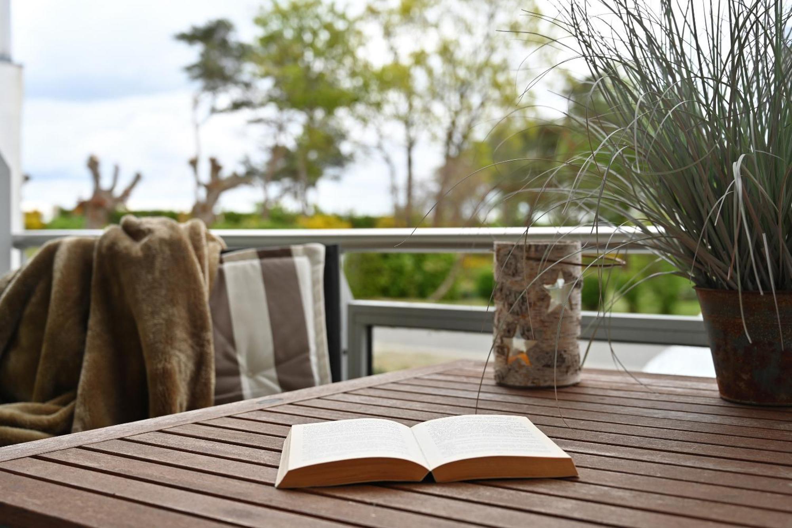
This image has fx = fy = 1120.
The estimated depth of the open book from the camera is 1.0 m.
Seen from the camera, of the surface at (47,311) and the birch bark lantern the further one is the surface at (47,311).
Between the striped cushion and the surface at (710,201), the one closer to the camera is the surface at (710,201).
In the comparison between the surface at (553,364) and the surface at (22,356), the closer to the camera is the surface at (553,364).
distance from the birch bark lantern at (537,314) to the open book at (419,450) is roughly 0.4 m
